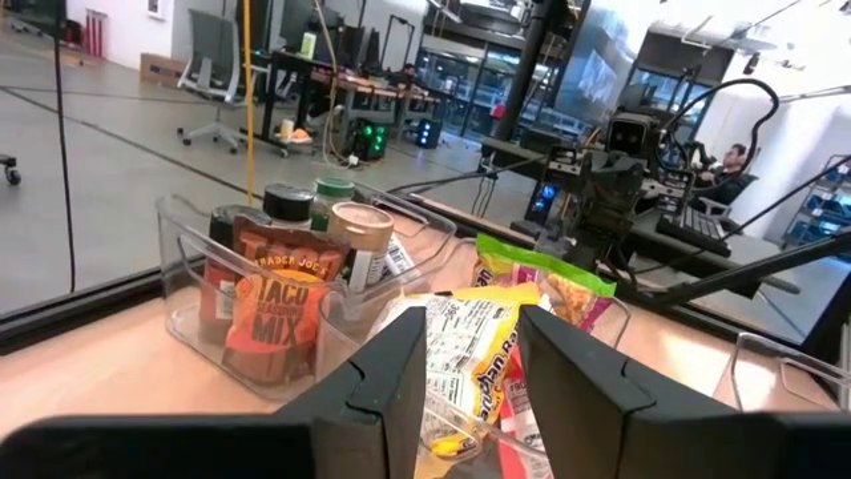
The sideways correction needed to align the end effector with the taco mix packet at (278, 313) is 0.112 m to the left.
The axial distance from the jaws to the taco mix packet at (278, 313) is 0.159 m.
